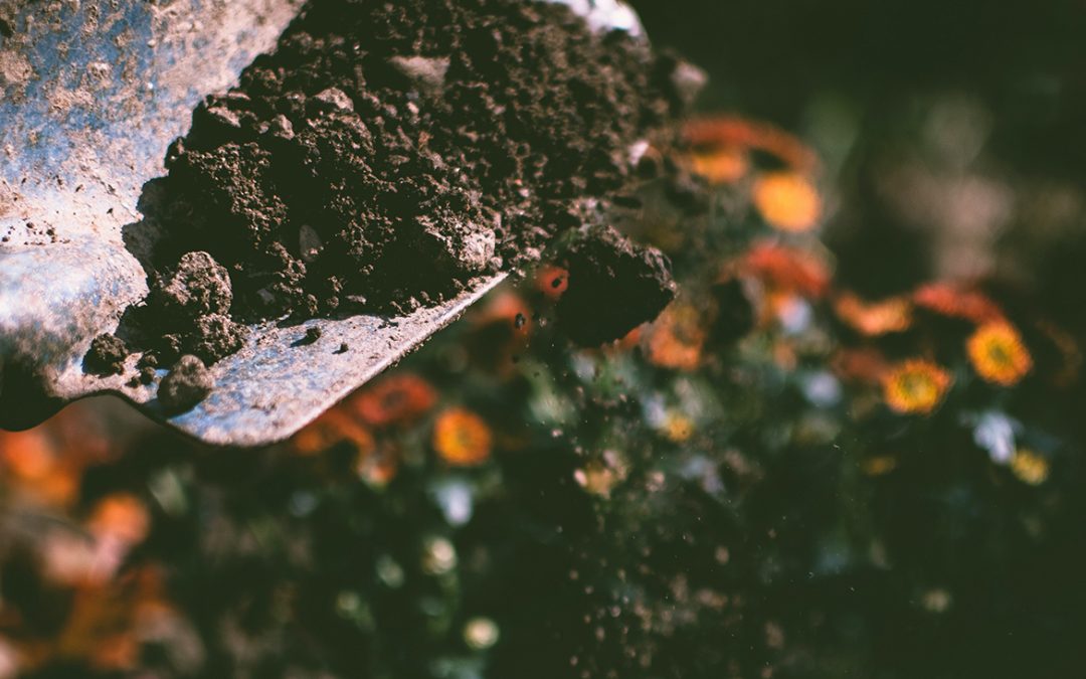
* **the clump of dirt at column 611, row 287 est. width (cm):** 4.9
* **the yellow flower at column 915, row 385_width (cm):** 3.9
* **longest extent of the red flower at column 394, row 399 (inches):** 2.0
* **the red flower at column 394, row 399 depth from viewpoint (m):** 0.595
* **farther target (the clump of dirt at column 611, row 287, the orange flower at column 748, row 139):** orange flower
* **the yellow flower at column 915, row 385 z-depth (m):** 0.556
